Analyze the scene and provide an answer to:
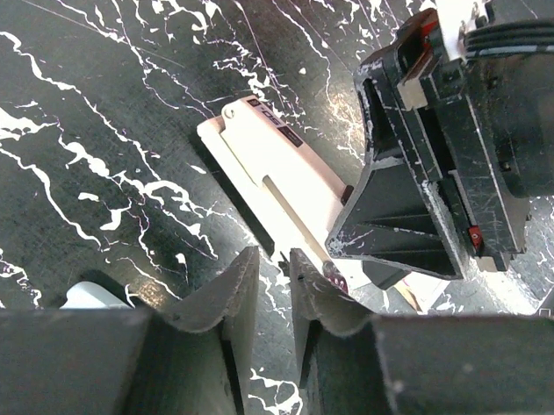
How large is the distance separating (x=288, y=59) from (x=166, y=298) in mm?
184

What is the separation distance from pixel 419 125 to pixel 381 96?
0.055 feet

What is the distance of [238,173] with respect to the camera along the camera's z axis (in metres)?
0.206

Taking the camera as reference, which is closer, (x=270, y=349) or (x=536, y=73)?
(x=536, y=73)

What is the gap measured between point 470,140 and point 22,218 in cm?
23.4

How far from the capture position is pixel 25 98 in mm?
202

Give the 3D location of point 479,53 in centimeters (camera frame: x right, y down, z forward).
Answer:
(6.4, -4.9, 10.7)

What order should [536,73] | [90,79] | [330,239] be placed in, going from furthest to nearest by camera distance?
[90,79] → [330,239] → [536,73]

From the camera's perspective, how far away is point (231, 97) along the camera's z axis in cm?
23.3

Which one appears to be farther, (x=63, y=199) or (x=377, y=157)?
(x=63, y=199)

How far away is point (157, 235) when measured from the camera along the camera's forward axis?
221 mm

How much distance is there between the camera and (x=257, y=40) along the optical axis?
0.779ft

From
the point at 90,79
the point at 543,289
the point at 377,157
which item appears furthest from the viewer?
the point at 543,289

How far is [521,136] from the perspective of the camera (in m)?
0.110

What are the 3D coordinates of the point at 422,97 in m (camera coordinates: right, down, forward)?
(0.045, -0.034, 0.105)

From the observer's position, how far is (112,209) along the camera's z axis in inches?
8.44

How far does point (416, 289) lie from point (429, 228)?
0.120 m

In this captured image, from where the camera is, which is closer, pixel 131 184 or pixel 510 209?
pixel 510 209

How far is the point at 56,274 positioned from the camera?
0.206 metres

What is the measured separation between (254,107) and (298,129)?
0.055 m

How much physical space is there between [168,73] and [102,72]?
0.040 meters

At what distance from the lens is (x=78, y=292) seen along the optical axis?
18.7 cm

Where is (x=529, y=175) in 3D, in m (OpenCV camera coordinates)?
(0.085, -0.011, 0.114)
